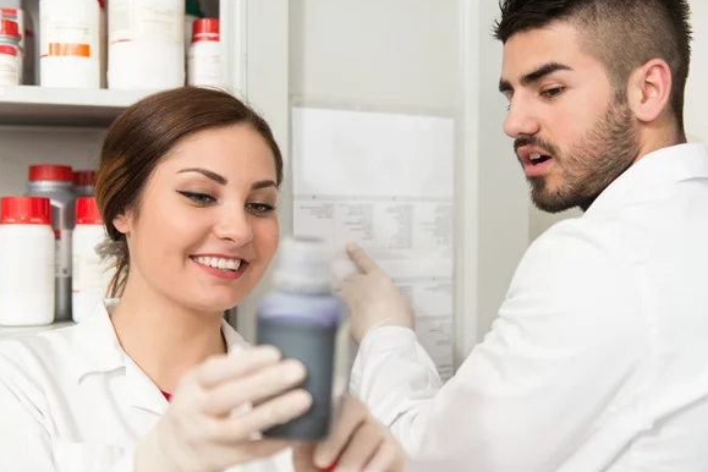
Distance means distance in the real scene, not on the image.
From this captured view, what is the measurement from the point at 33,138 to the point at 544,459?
4.09 ft

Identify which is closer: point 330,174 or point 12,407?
point 12,407

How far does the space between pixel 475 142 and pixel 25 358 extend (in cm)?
95

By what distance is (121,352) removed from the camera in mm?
1126

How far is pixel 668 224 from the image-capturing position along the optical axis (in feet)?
3.48

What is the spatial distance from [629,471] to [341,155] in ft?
2.46

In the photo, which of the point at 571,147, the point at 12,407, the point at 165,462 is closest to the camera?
the point at 165,462

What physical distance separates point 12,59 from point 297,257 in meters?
0.93

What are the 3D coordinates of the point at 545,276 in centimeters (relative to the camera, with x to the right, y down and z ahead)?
(28, 6, 105)

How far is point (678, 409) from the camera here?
40.2 inches

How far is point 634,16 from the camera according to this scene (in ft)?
3.99

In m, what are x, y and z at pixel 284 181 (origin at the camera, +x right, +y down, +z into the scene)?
(-0.13, -0.10, 1.36)

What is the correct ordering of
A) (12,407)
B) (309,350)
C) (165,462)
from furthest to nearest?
(12,407) > (165,462) > (309,350)

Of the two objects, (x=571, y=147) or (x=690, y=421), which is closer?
(x=690, y=421)

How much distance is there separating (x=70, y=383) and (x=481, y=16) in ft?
3.49

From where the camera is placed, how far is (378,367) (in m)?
1.28

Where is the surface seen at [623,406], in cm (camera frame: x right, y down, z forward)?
(39, 25, 103)

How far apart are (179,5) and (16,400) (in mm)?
730

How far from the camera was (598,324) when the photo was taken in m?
1.00

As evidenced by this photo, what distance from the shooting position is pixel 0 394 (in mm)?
1001

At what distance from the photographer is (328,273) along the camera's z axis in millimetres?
588

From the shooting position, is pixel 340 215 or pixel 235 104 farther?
pixel 340 215

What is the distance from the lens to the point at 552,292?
1036 mm
